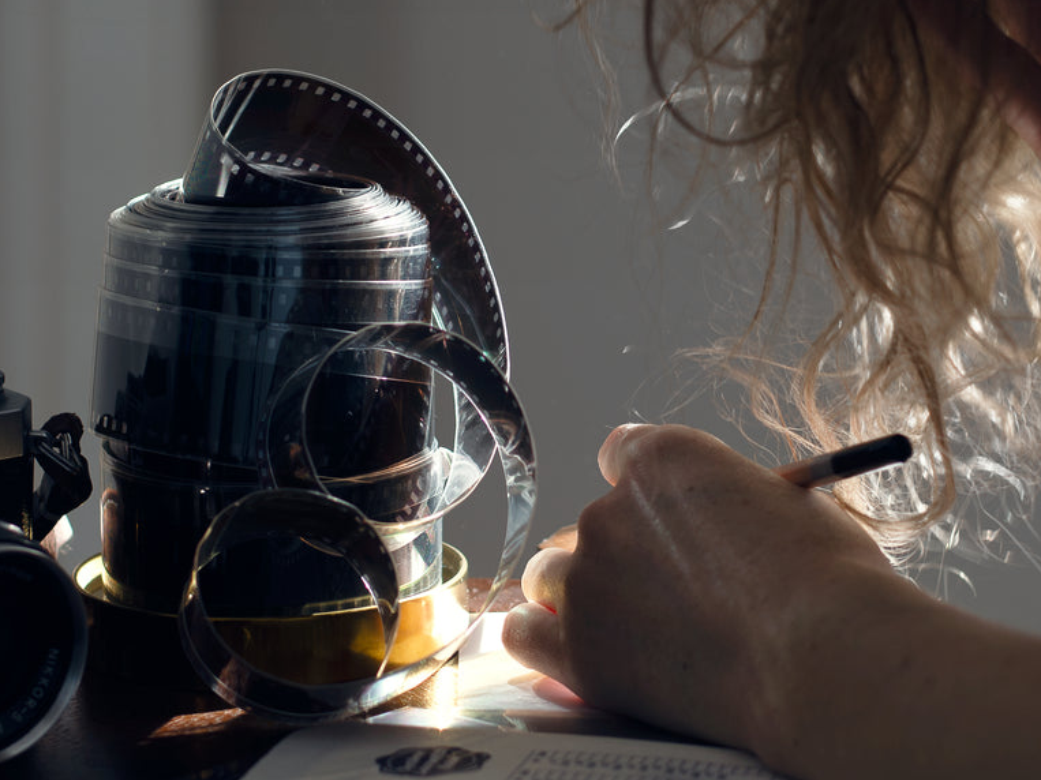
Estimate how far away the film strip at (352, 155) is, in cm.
79.1
